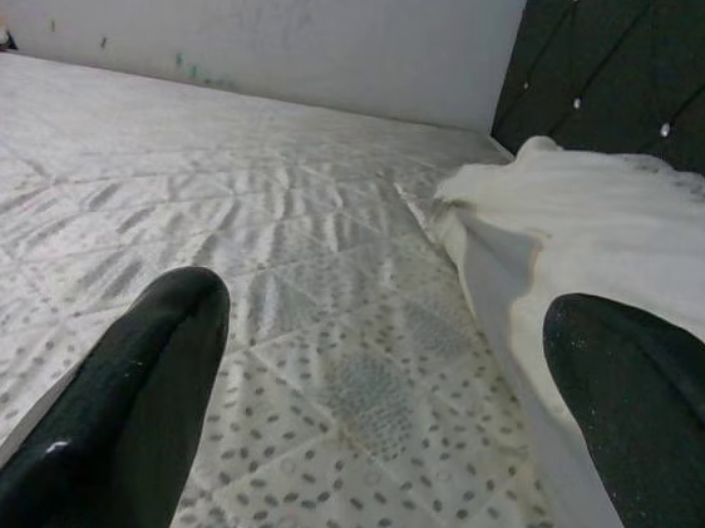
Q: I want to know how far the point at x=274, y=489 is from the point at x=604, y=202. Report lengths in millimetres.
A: 320 mm
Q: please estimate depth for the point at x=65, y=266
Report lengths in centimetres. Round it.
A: 46 cm
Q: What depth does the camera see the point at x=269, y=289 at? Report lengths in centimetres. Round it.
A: 48 cm
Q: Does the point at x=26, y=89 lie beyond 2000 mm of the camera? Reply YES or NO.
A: NO
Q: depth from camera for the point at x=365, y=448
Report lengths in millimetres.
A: 328 mm
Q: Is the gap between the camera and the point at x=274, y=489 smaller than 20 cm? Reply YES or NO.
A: NO
